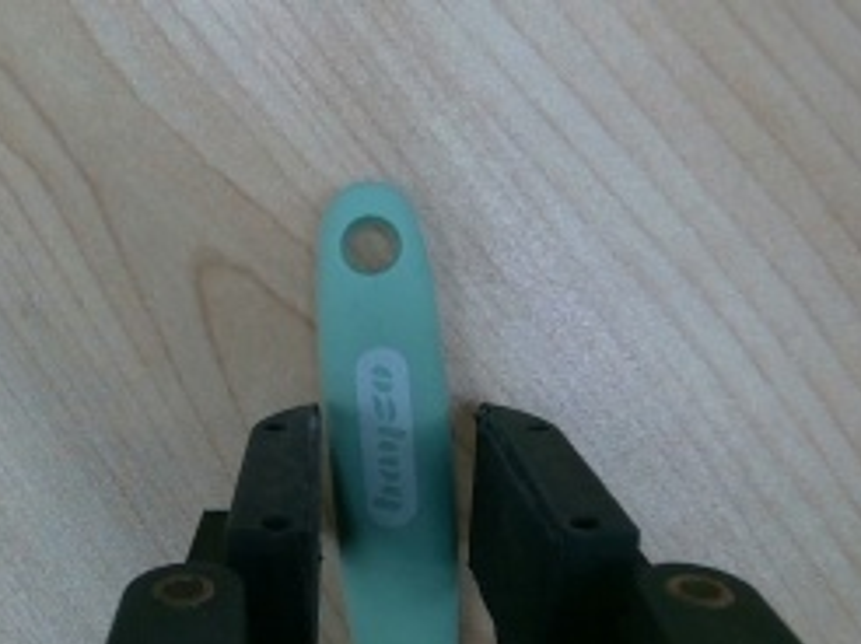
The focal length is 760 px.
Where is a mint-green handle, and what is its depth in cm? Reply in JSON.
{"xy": [383, 390], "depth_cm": 9.0}
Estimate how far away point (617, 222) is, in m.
0.107
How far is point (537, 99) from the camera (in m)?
0.105
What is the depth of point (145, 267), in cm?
11.1
